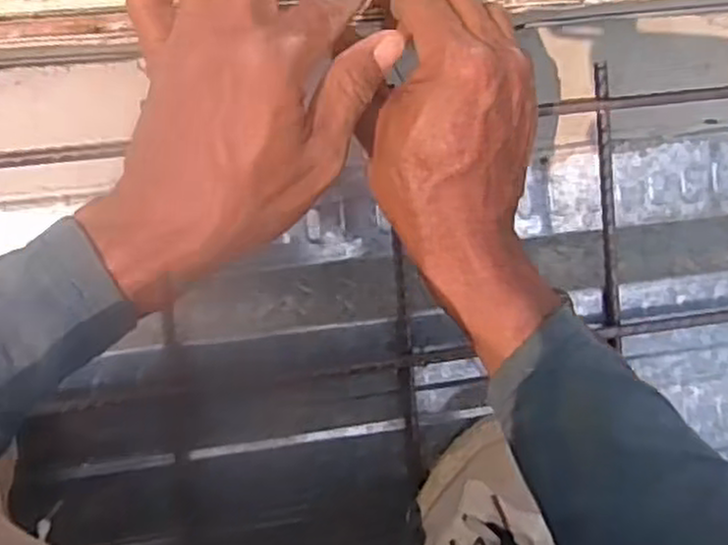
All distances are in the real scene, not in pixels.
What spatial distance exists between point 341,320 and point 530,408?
188 millimetres

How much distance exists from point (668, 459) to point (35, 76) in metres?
0.434

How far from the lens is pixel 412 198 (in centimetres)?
33.6

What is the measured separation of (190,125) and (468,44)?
124 millimetres

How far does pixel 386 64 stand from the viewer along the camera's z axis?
316 millimetres

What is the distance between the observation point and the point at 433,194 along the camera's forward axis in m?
0.334

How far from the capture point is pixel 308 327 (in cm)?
50.1

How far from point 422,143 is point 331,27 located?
65mm

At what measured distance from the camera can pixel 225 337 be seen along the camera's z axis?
491 millimetres

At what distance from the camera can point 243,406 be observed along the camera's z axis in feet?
1.651

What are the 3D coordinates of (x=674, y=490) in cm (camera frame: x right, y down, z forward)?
(12.5, 8.4, 32.4)

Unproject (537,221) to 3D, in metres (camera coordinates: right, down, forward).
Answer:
(0.130, -0.042, 0.565)

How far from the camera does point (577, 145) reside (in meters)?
0.553

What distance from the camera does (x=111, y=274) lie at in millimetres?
289

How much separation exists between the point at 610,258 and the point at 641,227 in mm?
60

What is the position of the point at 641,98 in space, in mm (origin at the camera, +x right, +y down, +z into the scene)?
(183, -117, 487)

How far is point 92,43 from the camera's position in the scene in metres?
0.369
